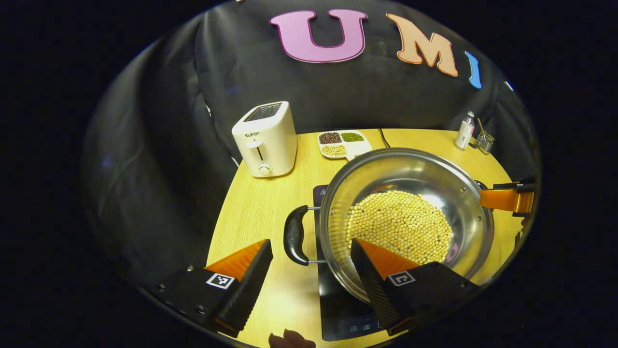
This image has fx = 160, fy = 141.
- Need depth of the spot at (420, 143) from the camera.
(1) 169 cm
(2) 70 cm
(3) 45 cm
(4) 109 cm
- 3
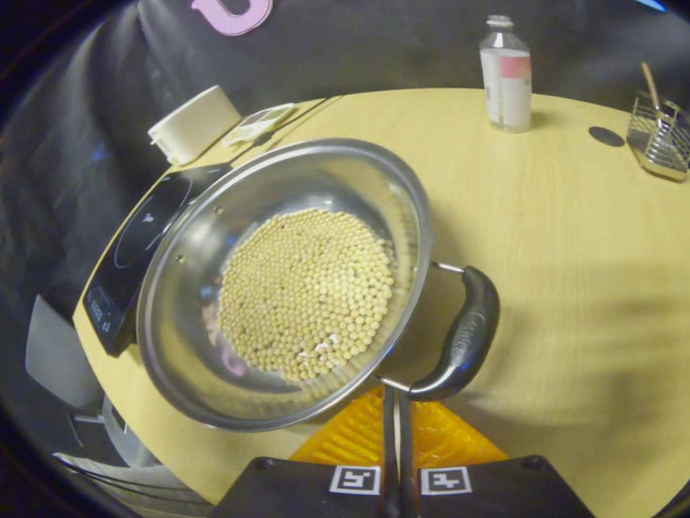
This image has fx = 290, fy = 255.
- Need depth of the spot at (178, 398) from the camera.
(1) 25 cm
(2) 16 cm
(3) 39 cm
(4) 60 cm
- 2
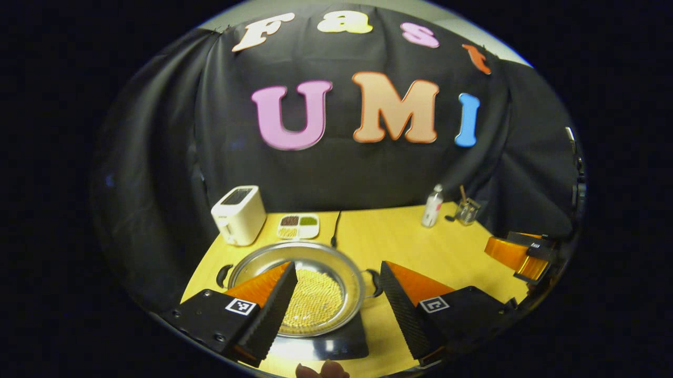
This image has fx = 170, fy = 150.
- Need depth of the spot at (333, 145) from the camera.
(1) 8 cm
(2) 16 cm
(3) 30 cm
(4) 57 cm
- 4
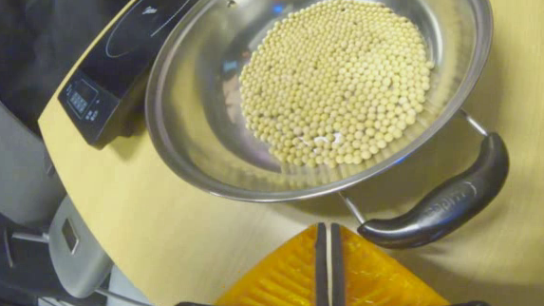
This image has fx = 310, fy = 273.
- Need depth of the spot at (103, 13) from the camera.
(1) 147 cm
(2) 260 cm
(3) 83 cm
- 3
